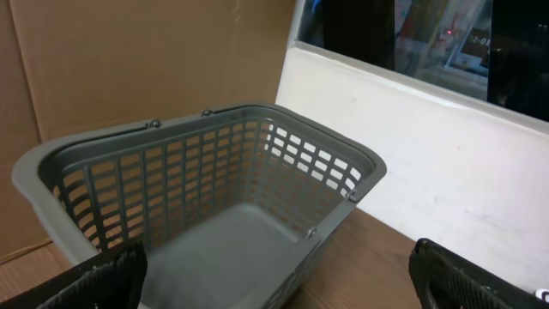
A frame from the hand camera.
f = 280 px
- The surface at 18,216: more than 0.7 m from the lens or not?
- No.
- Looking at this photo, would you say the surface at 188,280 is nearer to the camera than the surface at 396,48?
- Yes.
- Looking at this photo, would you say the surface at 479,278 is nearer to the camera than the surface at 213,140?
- Yes.
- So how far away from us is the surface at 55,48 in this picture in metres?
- 0.387 m.
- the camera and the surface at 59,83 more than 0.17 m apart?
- Yes.
